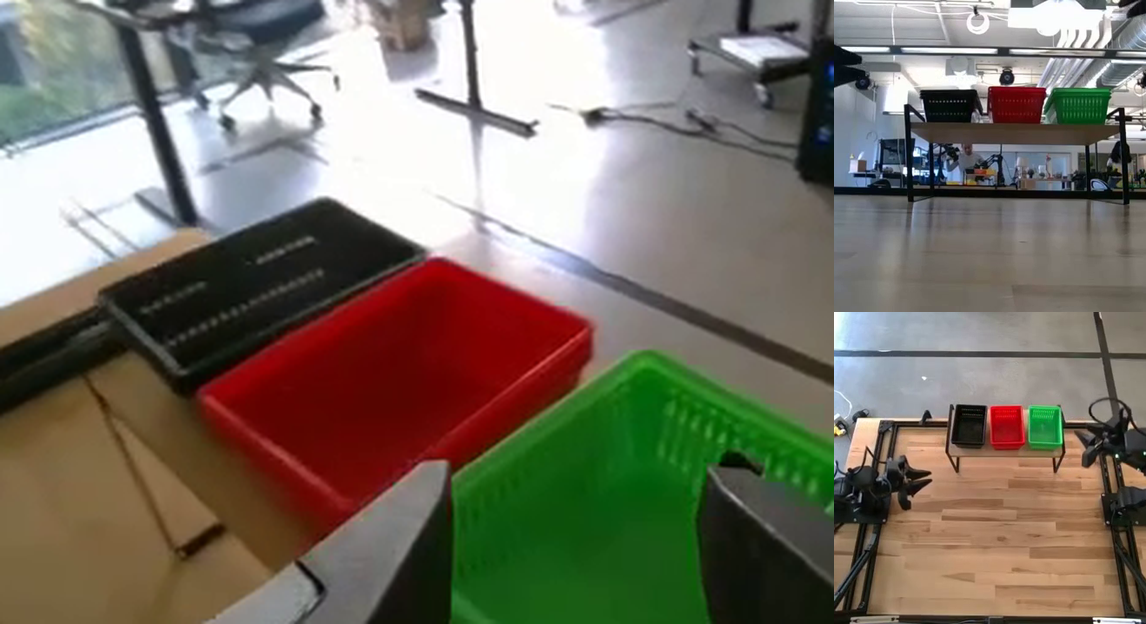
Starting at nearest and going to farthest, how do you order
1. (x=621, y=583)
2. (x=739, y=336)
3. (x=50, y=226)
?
1. (x=621, y=583)
2. (x=739, y=336)
3. (x=50, y=226)

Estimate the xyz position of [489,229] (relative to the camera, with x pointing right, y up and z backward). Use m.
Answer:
(0.256, 0.283, -2.739)

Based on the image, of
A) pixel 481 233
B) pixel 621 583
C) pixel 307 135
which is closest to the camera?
pixel 621 583

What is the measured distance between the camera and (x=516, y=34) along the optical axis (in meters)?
4.562

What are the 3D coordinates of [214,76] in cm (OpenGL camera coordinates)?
(-92.6, 109.2, -389.9)

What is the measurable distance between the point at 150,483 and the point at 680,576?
0.453 m

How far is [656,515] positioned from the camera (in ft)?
1.191

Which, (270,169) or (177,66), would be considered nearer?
(270,169)

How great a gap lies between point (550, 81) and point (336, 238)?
3.602 meters

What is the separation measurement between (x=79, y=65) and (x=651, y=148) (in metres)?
2.537

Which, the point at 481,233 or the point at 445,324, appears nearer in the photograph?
the point at 445,324

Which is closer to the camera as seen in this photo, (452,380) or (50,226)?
(452,380)

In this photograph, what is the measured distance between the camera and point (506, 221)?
277.5 centimetres

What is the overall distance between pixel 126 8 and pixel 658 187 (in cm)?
185.3

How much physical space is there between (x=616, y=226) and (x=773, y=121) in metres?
1.168

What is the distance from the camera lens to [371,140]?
348.0cm

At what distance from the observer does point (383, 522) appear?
0.274 ft

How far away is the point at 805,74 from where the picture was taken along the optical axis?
359.7 centimetres

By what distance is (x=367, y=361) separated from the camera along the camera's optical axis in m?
0.427

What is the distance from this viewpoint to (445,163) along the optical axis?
324.0 cm

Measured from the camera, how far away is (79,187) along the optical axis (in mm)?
3329

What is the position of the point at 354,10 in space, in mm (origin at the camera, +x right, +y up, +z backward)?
(-319, 1623, -4449)

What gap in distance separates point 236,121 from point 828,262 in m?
2.656
